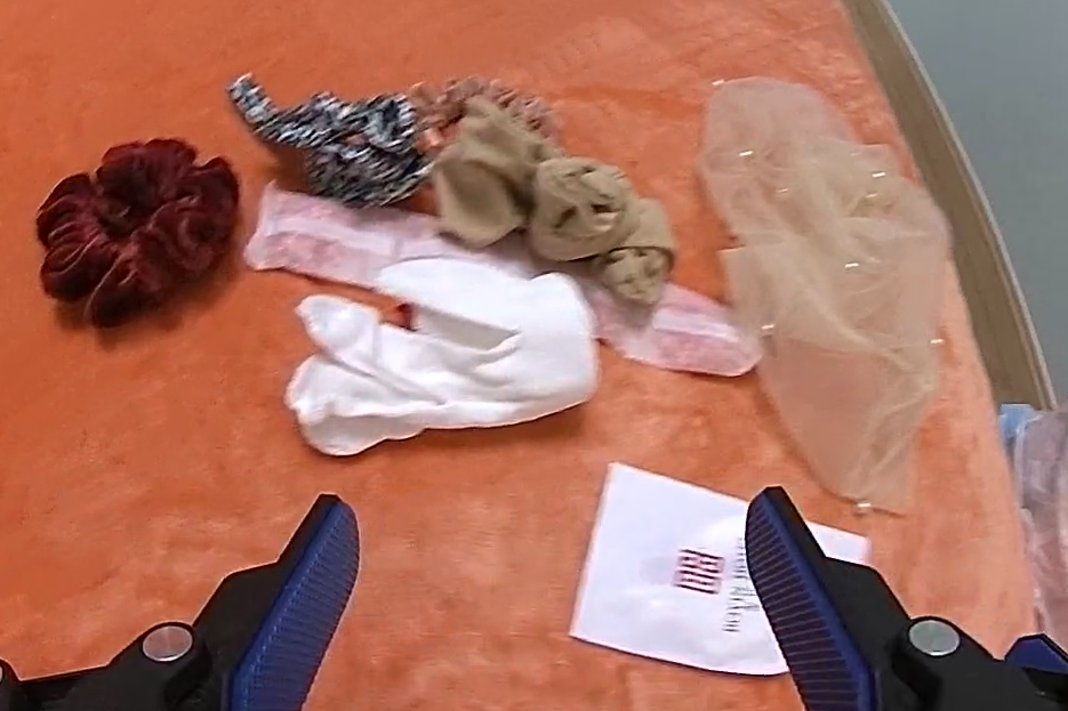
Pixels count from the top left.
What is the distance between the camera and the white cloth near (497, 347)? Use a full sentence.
In this image, the depth of the white cloth near (497, 347) is roughly 0.237 m.
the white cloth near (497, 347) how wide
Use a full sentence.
Measured across, the white cloth near (497, 347) comes to 0.058 m.
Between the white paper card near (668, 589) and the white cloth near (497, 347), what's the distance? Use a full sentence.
Going straight from the white paper card near (668, 589) to the white cloth near (497, 347) covers 0.105 m.
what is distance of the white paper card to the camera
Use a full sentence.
The camera depth at the white paper card is 0.233 m.
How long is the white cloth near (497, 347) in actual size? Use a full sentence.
The length of the white cloth near (497, 347) is about 0.102 m.
